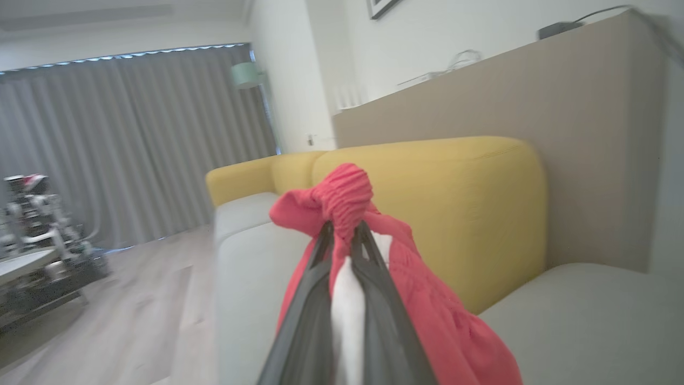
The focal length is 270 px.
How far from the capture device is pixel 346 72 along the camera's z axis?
1731mm

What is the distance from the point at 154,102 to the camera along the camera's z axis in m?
2.937

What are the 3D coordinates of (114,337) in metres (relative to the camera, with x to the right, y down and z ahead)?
(-1.181, 0.754, 1.322)

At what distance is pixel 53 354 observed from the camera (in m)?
1.249

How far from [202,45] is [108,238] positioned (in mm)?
2486

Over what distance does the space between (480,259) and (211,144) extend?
3.357 metres

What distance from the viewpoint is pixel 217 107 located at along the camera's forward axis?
3.215 meters

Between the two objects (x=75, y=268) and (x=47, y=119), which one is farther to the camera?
(x=47, y=119)

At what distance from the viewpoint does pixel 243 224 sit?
1545 millimetres

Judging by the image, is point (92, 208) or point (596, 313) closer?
point (596, 313)

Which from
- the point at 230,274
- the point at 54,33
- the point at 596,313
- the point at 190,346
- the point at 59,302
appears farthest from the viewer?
the point at 54,33

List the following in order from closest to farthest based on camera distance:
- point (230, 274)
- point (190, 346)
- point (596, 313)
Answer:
point (596, 313) < point (230, 274) < point (190, 346)

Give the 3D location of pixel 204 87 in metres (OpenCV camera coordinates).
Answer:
(-1.677, -1.279, 3.127)

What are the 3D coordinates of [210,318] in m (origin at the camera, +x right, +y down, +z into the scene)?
(-0.671, 0.643, 1.341)

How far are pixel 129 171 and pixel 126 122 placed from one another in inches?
21.76

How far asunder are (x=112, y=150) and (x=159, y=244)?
1.183 meters

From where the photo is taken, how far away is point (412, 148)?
0.814 metres

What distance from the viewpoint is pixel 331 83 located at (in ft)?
5.645

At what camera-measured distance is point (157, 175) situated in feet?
9.991

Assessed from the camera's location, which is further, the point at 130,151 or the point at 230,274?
the point at 130,151

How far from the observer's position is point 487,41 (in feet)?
2.959

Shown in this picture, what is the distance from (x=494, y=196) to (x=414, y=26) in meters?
0.990

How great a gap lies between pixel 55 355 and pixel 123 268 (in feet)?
3.984
